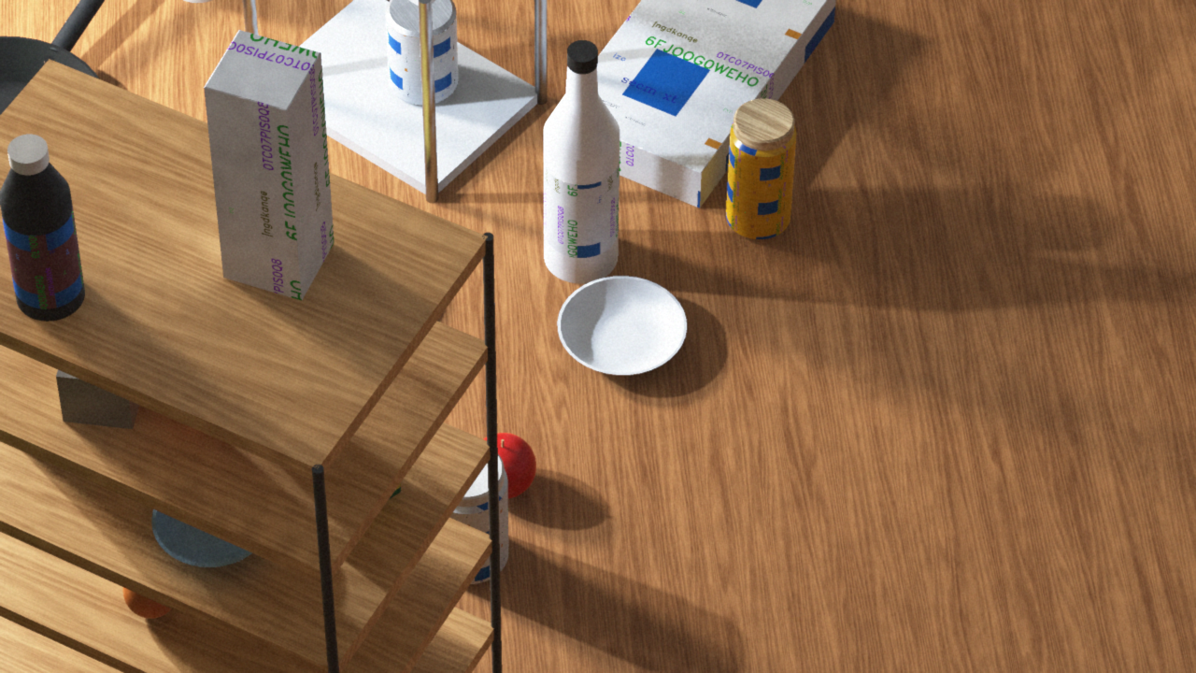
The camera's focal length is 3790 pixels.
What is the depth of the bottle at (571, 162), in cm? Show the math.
True size: about 7.4 cm
Opposite edges: (544, 162), (619, 162)
Size in the image = 619 - 544 = 75 px
Distance from the camera = focal length * true size / size in the image = 3790 * 7.4 / 75 = 373.9 cm
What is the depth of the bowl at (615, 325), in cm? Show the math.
True size: about 12.9 cm
Opposite edges: (558, 325), (686, 325)
Size in the image = 686 - 558 = 128 px
Distance from the camera = focal length * true size / size in the image = 3790 * 12.9 / 128 = 382.0 cm
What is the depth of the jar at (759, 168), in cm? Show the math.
True size: about 6.5 cm
Opposite edges: (729, 167), (793, 170)
Size in the image = sqrt((793 - 729)^2 + (170 - 167)^2) = 64 px
Distance from the camera = focal length * true size / size in the image = 3790 * 6.5 / 64 = 384.9 cm
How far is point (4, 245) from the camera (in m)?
3.002
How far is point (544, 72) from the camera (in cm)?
400.2
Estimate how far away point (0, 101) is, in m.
4.029
